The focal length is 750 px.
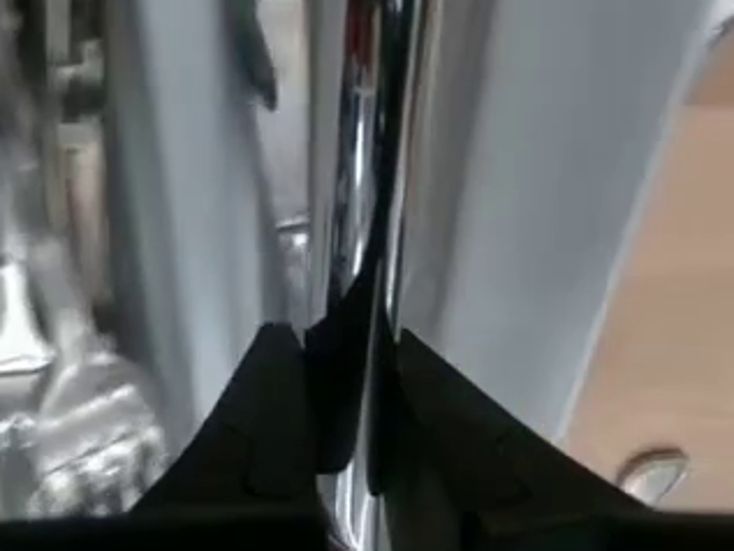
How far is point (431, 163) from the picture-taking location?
0.151 m

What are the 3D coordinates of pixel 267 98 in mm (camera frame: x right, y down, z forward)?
(-16, -29, 118)

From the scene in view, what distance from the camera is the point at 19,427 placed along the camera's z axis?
0.146 m

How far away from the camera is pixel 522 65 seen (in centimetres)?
14.6

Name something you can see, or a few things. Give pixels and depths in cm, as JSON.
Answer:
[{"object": "pinched knife", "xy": [376, 86], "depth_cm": 9.4}]

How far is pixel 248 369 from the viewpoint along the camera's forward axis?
8.9cm

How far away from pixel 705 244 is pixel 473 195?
0.072m

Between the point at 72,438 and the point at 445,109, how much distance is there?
9.9cm

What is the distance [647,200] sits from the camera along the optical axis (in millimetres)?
182

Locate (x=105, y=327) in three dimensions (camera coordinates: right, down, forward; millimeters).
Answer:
(-49, 10, 136)

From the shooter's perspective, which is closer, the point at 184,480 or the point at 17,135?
the point at 184,480

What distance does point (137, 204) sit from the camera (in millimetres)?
125

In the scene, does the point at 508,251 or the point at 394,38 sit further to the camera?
the point at 508,251

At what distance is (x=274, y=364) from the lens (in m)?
0.090

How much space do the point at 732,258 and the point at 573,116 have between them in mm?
74

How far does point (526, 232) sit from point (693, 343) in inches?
3.14

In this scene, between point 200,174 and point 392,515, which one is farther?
point 200,174

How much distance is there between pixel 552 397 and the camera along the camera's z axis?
21.4 cm
